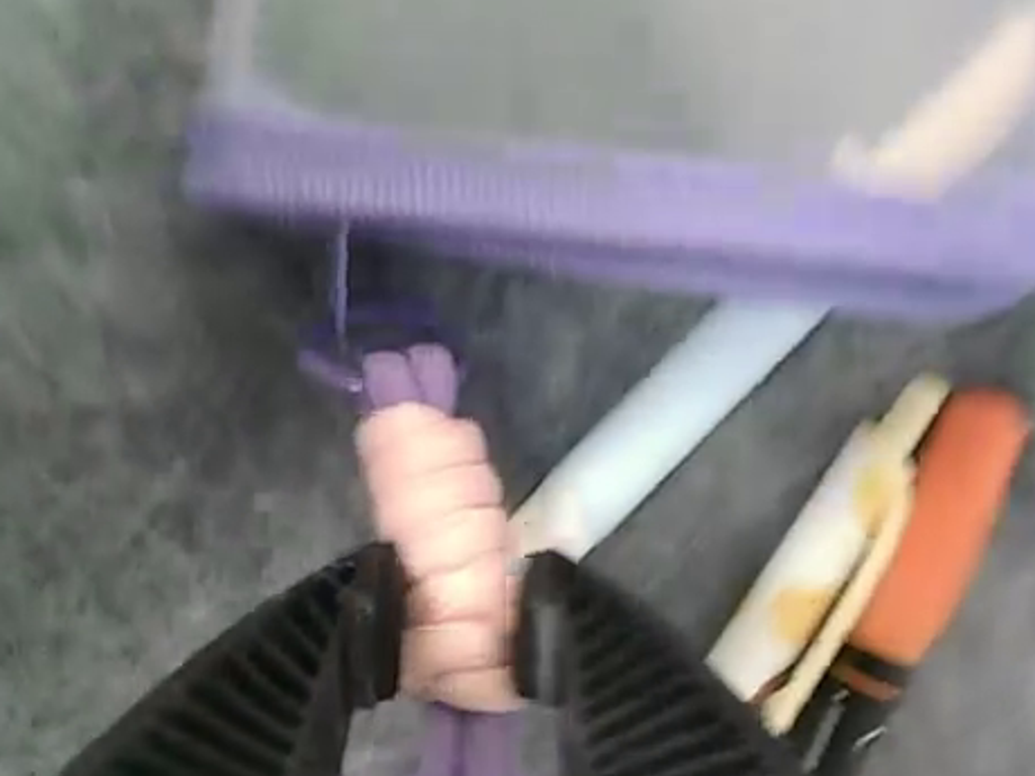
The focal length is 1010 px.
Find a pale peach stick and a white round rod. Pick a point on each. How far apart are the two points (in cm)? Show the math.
Pale peach stick: pixel (943, 100), depth ≈ 15.3 cm
White round rod: pixel (651, 439), depth ≈ 14.2 cm
Gap in the image plane ≈ 6.8 cm
Depth gap = 15.3 - 14.2 = 1.1 cm
Total distance = sqrt(gap in the image plane^2 + depth gap^2) = sqrt(6.8^2 + 1.1^2) = 6.9 cm
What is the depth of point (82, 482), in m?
0.143
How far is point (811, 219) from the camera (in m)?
0.122
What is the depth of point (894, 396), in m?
0.155
